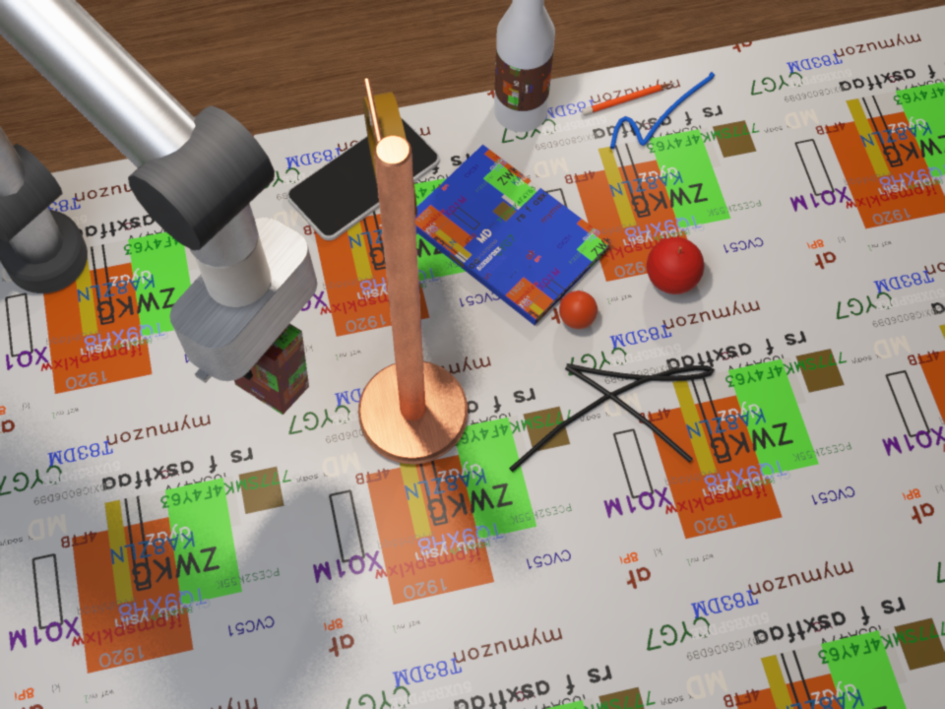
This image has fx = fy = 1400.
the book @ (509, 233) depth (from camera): 4.9 feet
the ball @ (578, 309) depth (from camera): 4.7 feet
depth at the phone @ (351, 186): 5.0 feet
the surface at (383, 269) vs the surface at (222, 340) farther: the surface at (383, 269)
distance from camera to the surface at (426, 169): 5.0 feet
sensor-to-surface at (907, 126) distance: 5.1 feet
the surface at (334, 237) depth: 4.9 feet
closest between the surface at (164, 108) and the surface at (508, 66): the surface at (164, 108)
